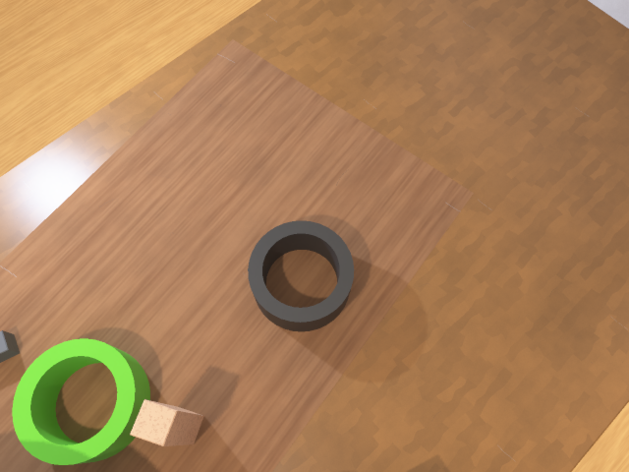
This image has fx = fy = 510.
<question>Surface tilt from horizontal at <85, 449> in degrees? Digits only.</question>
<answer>0</answer>
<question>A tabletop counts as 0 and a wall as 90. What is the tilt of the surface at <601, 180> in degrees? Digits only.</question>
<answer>0</answer>
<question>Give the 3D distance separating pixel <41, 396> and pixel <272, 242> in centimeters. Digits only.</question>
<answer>25.7</answer>
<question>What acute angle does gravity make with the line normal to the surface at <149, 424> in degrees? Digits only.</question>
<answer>0</answer>
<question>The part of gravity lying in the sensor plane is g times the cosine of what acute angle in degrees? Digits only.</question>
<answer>69</answer>
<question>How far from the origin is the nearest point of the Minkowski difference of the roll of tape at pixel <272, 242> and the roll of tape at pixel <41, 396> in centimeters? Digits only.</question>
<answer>12.9</answer>
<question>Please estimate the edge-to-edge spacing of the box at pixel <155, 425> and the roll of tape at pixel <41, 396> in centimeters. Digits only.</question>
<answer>2.5</answer>
